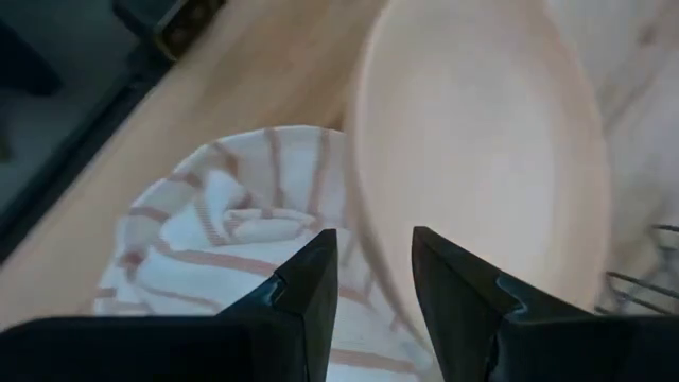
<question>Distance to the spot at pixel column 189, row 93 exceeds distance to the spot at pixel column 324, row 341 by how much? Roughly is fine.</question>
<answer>150 millimetres</answer>
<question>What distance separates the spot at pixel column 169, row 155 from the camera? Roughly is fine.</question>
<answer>234 millimetres</answer>
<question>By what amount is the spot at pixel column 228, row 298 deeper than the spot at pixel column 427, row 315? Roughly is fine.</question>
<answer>80 millimetres</answer>
